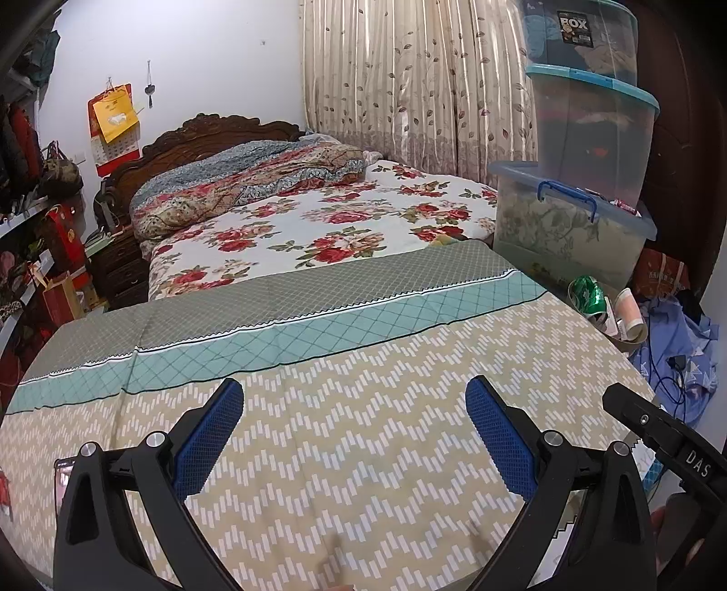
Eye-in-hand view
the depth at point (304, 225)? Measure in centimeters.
95.5 centimeters
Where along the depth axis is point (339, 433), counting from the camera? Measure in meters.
0.245 meters
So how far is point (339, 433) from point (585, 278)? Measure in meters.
0.514 meters
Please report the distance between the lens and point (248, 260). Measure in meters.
0.737 meters
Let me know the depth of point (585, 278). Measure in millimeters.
402 millimeters
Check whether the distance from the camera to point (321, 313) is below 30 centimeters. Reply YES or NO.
NO
